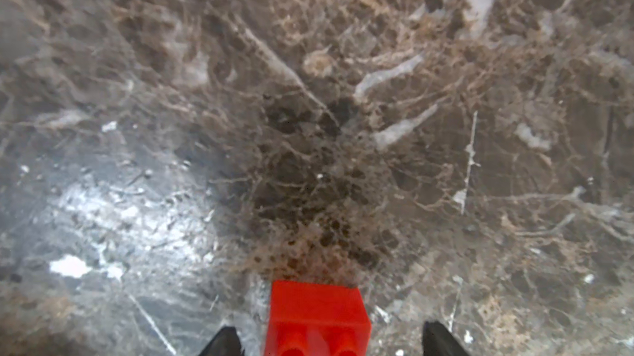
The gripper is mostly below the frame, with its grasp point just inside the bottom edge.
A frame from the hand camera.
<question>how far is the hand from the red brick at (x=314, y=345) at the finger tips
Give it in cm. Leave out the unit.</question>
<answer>0.7</answer>
